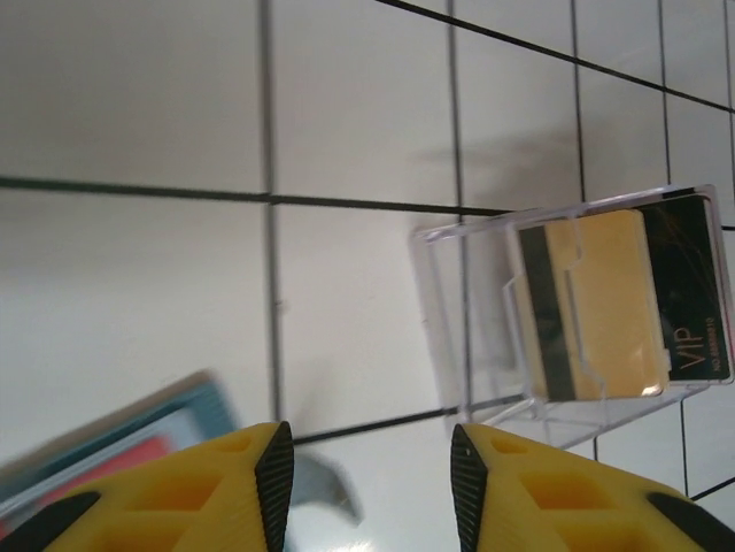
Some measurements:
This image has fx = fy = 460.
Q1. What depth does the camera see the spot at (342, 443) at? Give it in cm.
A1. I'd say 19.7 centimetres.

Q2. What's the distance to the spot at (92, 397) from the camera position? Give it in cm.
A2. The spot at (92, 397) sits about 15.3 centimetres away.

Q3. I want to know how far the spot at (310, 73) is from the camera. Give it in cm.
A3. It's roughly 19.6 centimetres from the lens.

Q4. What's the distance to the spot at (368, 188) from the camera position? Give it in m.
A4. 0.207 metres.

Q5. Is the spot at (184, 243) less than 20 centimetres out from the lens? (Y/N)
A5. Y

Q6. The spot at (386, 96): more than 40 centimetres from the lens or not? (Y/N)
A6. N

